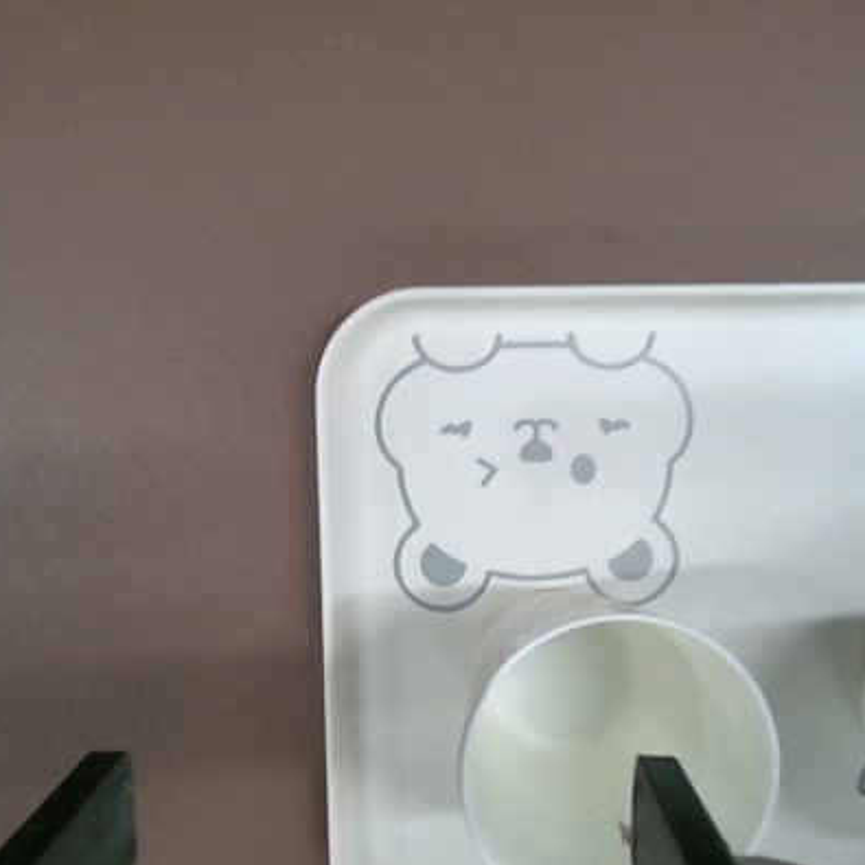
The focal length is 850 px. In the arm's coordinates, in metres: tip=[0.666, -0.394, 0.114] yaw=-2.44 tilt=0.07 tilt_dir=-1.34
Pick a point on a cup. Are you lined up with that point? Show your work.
Cup: pixel (616, 767)
Going straight down, the gripper lands at: (395, 659)
Error right in the picture ≈ 0.072 m
Error up in the picture ≈ -0.037 m
Picture right, in the arm's axes = (cos(yaw), sin(yaw)) = (cos(-2.44), sin(-2.44)) = (-0.764, -0.645)
Picture up, in the arm's axes = (-sin(yaw), cos(yaw)) = (0.645, -0.764)
Move = error right × picture right + error up × picture up = 0.072 × (-0.764, -0.645) + (-0.037) × (0.645, -0.764) = (-0.079, -0.018) m
Target = tip + move = (0.666, -0.394) + (-0.079, -0.018) = (0.587, -0.412) m
Distance to move = √((-0.079)² + (-0.018)²) = 0.081 m
Lined up (within 0.02 m)? 0.081 ≥ 0.02, so no
